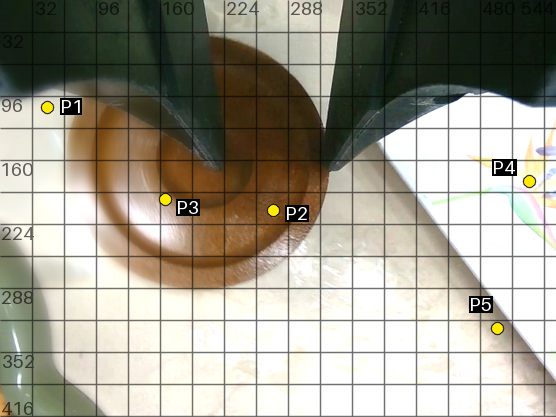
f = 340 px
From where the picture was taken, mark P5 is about 171 mm away.
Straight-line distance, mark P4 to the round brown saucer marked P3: 181 mm.
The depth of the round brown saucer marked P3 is 146 mm.
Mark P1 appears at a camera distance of 149 mm.
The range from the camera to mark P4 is 173 mm.
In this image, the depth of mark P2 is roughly 151 mm.
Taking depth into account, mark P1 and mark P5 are 238 mm apart.
